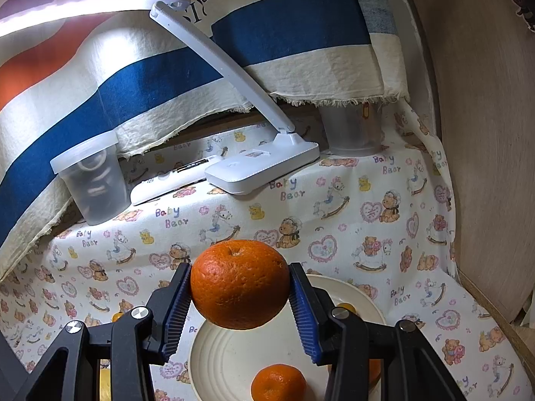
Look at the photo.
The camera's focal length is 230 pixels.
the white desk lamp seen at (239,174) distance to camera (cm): 24
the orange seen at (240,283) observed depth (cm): 9
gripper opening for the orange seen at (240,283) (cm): 4
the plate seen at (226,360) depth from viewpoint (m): 0.21
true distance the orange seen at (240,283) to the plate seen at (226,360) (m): 0.17
